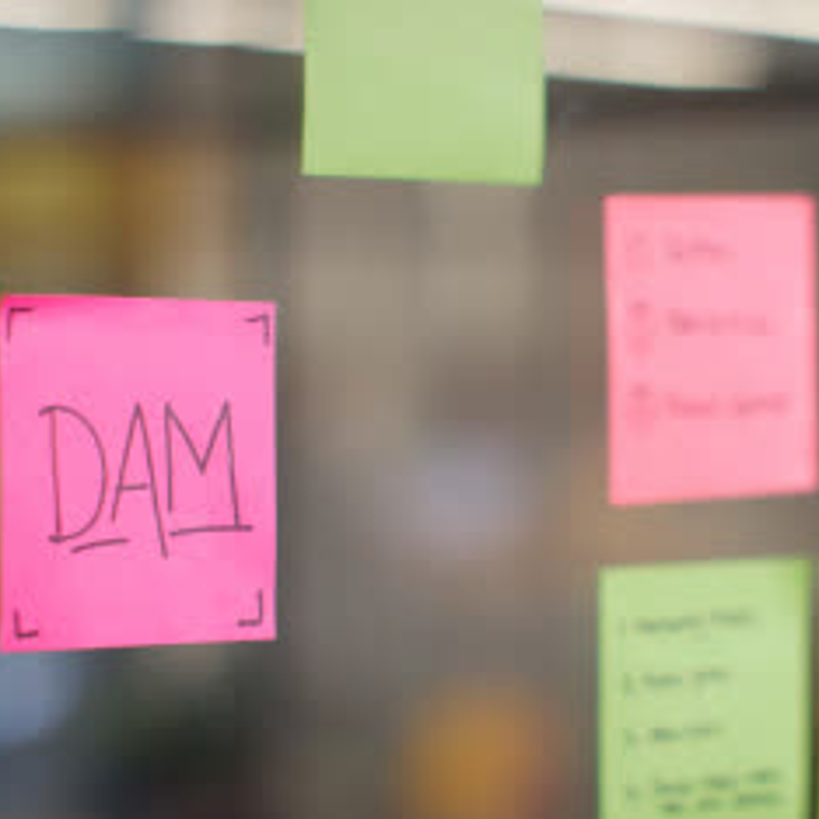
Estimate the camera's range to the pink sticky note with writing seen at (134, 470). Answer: Around 46.2 centimeters.
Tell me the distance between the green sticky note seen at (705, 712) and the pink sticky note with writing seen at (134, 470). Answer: Around 15.6 centimeters.
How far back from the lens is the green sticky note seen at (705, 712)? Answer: Around 52.4 centimeters.
